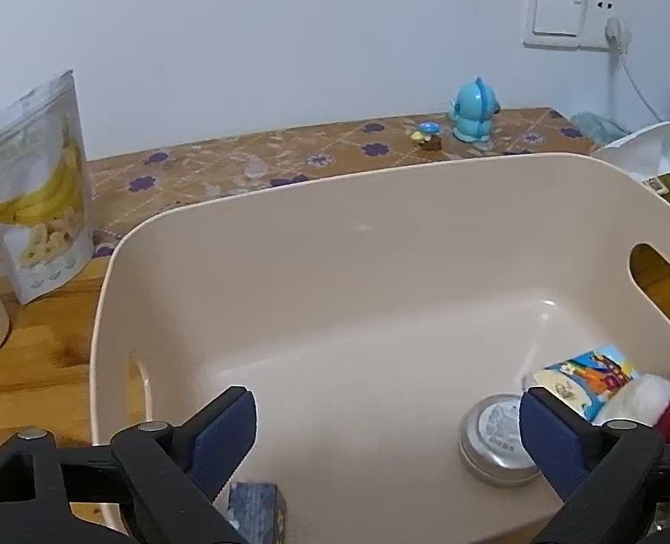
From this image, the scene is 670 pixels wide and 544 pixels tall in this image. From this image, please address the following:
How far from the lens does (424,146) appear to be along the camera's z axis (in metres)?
0.58

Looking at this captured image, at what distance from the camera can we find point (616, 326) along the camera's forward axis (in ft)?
1.08

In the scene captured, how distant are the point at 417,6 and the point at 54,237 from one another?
0.45m

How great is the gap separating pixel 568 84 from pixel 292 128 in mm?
382

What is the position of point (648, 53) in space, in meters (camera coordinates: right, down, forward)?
(0.453, -0.323, 0.673)

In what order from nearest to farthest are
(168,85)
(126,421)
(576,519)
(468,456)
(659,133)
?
(576,519), (126,421), (468,456), (659,133), (168,85)

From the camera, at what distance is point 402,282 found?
35.1cm

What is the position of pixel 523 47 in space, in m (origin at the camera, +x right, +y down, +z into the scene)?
(0.236, -0.287, 0.636)

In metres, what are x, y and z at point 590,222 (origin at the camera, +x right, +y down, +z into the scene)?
(0.167, -0.032, 0.335)

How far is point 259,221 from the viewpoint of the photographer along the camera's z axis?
0.986 ft

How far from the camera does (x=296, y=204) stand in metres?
0.30

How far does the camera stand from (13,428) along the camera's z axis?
1.030 feet

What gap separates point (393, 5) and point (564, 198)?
0.36 meters

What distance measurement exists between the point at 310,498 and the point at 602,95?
695 mm

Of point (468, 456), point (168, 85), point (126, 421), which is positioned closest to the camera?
point (126, 421)

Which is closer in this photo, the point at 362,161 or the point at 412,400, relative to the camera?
the point at 412,400

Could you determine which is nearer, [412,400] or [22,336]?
[412,400]

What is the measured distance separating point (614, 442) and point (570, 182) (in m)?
0.27

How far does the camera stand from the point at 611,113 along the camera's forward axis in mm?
726

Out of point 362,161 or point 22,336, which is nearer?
point 22,336

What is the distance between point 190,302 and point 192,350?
35 mm

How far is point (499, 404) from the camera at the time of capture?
0.959 ft

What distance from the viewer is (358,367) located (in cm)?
34.9
